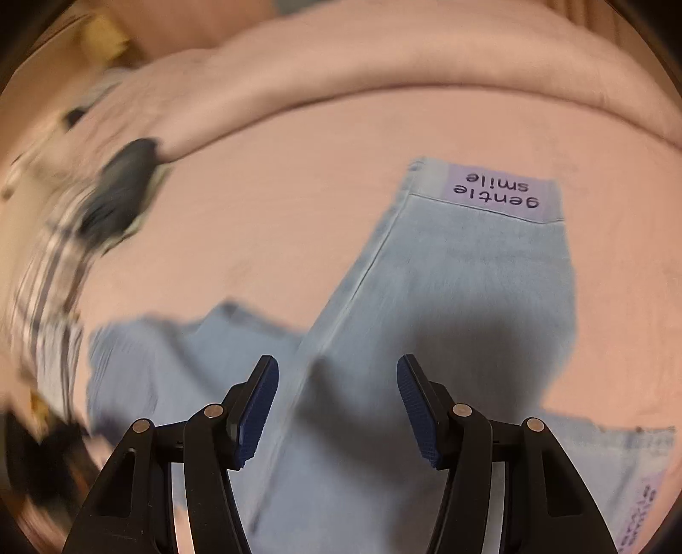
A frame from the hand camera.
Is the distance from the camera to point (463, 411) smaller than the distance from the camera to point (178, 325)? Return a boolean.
true
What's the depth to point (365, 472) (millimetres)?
I'd estimate 153 mm.
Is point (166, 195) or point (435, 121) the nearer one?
Point (435, 121), I think.
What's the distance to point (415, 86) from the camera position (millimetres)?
Approximately 306 mm.
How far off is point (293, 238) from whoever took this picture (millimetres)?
The camera is 273 mm from point (293, 238).
